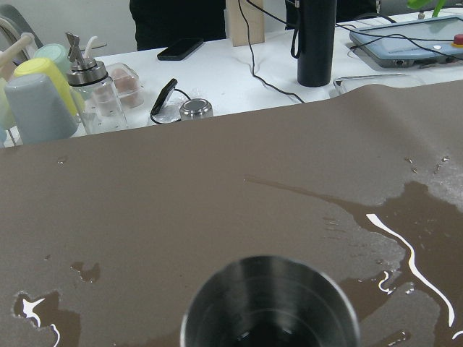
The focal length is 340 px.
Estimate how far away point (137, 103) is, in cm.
71.4
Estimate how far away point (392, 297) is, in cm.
21.5
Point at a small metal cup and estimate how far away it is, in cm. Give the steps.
Location: (195, 108)
Endpoints: (179, 110), (211, 107)
Size in pixels = sqrt((211 - 179)^2 + (110 - 107)^2) = 32 px
Real size: about 5.4 cm
Depth = focal length * real size / size in pixels = 340 * 5.4 / 32 = 57.4 cm
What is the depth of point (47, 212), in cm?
31.4
